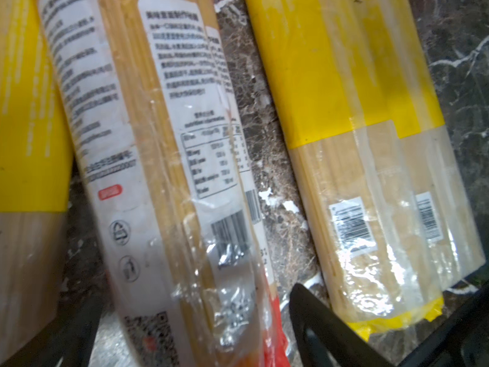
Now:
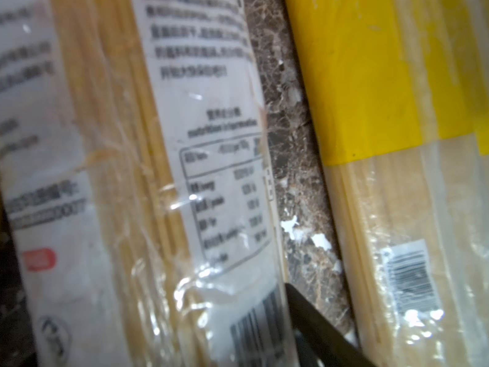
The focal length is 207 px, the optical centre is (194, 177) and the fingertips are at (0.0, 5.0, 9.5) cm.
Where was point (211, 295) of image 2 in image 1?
[200, 207]
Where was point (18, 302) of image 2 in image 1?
[79, 247]
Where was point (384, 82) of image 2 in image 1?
[324, 87]
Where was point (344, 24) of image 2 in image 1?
[293, 49]
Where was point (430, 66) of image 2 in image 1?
[356, 74]
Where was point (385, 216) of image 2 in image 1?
[332, 181]
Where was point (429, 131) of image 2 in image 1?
[358, 120]
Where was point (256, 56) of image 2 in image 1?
[233, 74]
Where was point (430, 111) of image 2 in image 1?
[358, 106]
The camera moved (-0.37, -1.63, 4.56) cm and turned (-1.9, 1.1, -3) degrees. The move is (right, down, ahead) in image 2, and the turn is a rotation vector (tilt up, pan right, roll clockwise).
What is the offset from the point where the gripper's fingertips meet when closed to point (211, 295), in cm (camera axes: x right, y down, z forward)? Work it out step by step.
Match in image 1: (200, 207)
Lens distortion: small
With the camera's turn undone = (200, 207) rotated by (1.9, -1.1, 3) degrees = (195, 200)
Parallax in y = 200 - 295 = -95 px
Pixels from centre = 200 - 177 = 23 px
Depth = (focal length × move down - pixels from centre × move ahead) / parallax = (207 × (-1.63) - 23 × 4.56) / (-95) = (-337.41 - 104.88) / (-95) = -442.29 / (-95) = 4.7 cm
Right of the camera ≈ 0.4 cm
Down from the camera ≈ 2.5 cm
From the fingertips = (right, down, depth) - fingertips = (0.4, 2.5, 4.7) - (0.0, 5.0, 9.5) = (0.4, -2.5, -4.8) cm
Is that point where the fingertips would close? no
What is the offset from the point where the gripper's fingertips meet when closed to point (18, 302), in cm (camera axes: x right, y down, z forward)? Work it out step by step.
Match in image 1: (79, 247)
Lens distortion: small
With the camera's turn undone = (79, 247) rotated by (1.9, -1.1, 3) degrees = (72, 234)
Parallax in y = 234 - 302 = -68 px
Pixels from centre = 234 - 177 = 57 px
Depth = (focal length × move down - pixels from centre × move ahead) / parallax = (207 × (-1.63) - 57 × 4.56) / (-68) = (-337.41 - 259.92) / (-68) = -597.33 / (-68) = 8.8 cm
Right of the camera ≈ -7.5 cm
Down from the camera ≈ 5.0 cm
From the fingertips = (right, down, depth) - fingertips = (-7.5, 5.0, 8.8) - (0.0, 5.0, 9.5) = (-7.5, 0.0, -0.7) cm
Is that point where the fingertips would close? no
